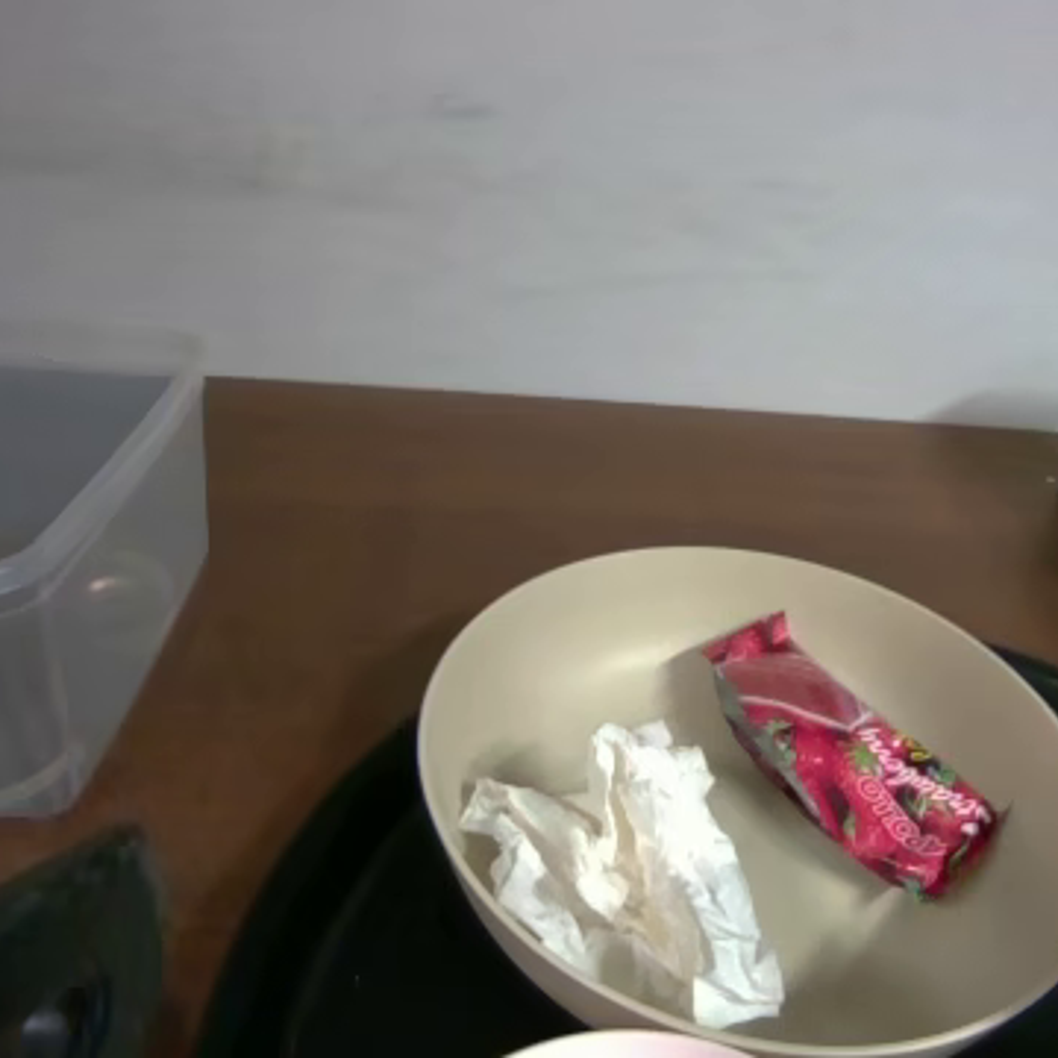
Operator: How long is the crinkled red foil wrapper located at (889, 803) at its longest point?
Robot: 11.5 cm.
